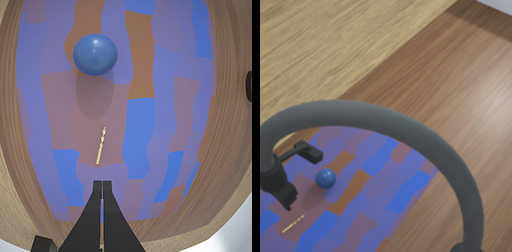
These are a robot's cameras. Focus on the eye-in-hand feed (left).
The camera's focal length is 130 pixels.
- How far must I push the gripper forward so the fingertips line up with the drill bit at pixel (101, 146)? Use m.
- 0.087 m
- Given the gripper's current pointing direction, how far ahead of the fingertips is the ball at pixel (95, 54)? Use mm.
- 38 mm
